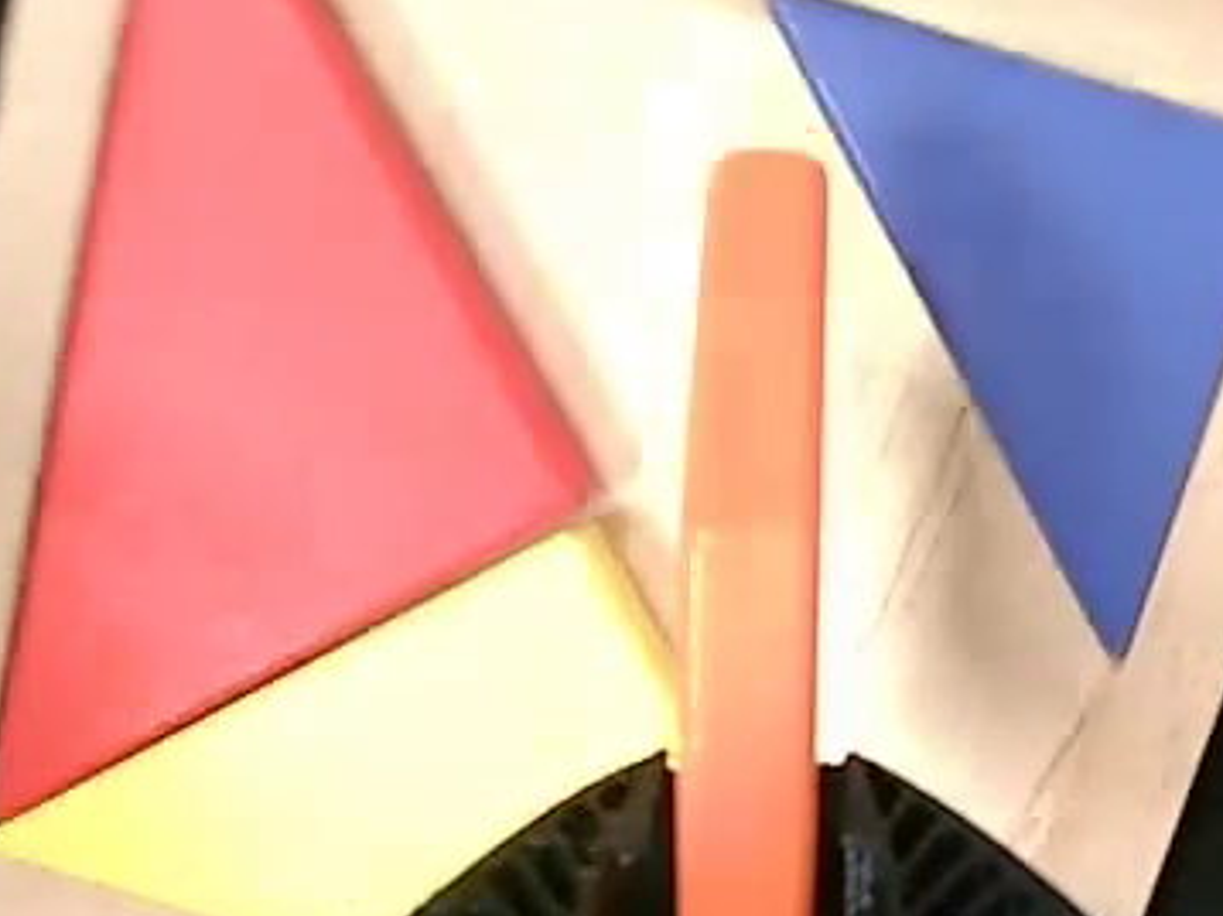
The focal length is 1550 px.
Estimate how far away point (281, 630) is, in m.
0.155
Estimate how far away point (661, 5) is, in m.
0.144
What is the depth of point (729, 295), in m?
0.112
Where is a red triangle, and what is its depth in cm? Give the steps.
Position in the image: (247, 353)
Edge pixels: (69, 308), (550, 396)
Size in the image = sqrt((550 - 69)^2 + (396 - 308)^2) = 489 px
Physical size ≈ 4.6 cm
Depth = focal length * physical size / size in the image = 1550 * 4.6 / 489 = 14.6 cm
